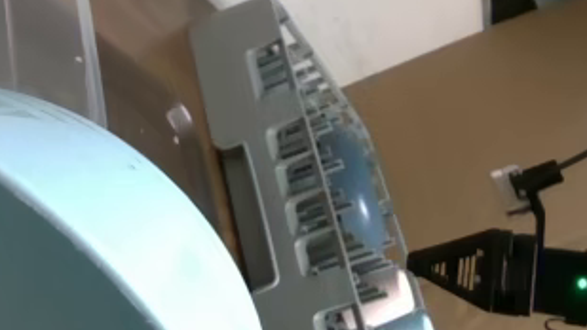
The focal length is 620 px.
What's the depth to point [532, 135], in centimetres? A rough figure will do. 110
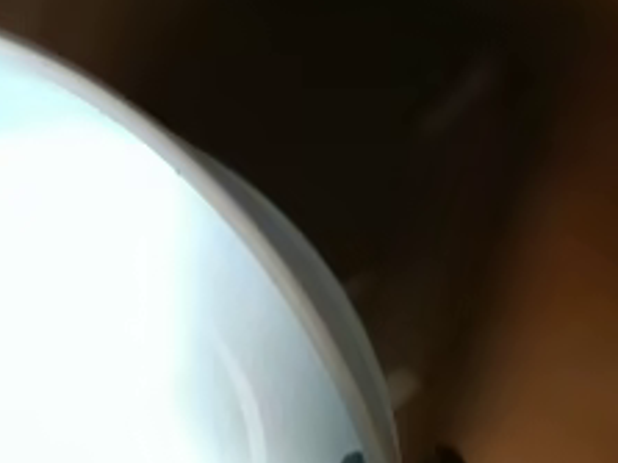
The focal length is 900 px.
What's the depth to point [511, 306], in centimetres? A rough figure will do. 20
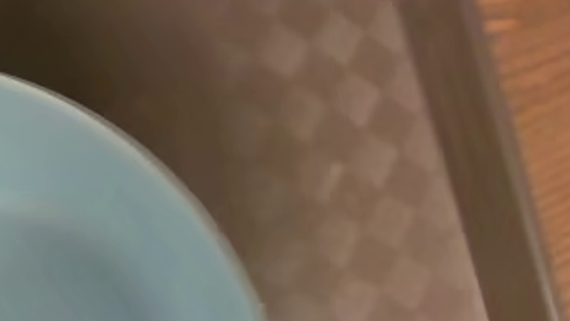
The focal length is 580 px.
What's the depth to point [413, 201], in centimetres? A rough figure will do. 17
